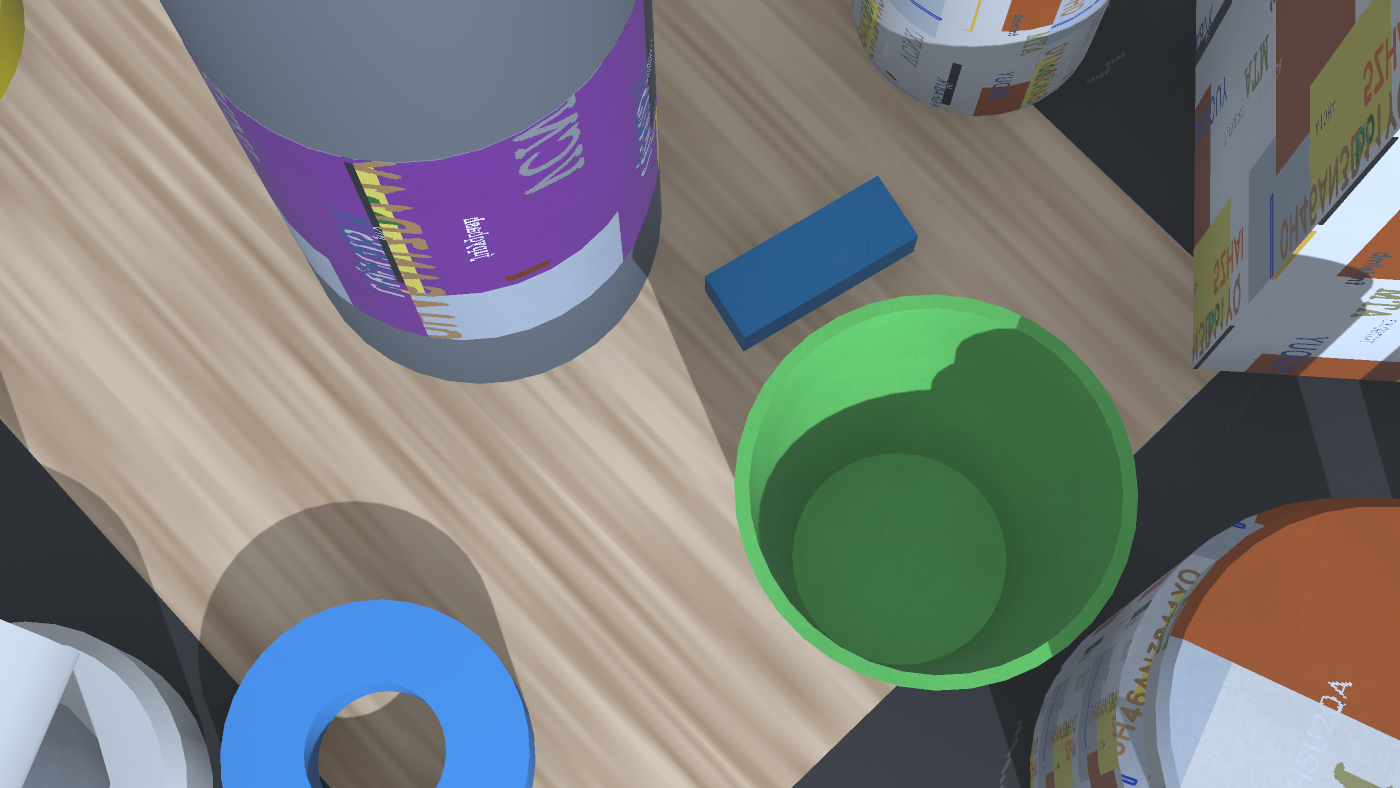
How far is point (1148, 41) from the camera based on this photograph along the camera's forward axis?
55.4 cm

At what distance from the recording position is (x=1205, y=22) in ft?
1.780

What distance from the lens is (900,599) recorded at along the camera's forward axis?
515mm

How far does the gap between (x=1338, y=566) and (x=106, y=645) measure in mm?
265

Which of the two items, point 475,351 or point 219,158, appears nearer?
point 475,351

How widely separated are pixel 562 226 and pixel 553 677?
12.5 cm

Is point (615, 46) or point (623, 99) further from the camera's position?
point (623, 99)

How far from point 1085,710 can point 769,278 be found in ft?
0.462

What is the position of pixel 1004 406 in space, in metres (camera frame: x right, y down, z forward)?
(0.067, 0.003, 0.479)

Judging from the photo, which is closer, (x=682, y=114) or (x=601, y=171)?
(x=601, y=171)

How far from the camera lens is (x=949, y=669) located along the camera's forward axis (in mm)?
457

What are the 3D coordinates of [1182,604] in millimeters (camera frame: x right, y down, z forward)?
(87, 38, 391)

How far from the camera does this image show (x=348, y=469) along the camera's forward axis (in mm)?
526

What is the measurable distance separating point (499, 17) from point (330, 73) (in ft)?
0.096

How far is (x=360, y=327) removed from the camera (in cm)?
51.8

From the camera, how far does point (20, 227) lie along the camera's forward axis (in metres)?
0.541

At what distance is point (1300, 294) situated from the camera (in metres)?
0.469
